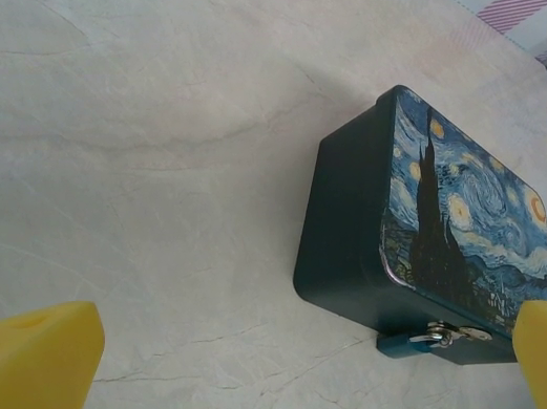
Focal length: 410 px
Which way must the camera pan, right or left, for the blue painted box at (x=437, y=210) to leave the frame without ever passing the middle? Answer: left
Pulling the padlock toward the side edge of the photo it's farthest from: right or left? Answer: left
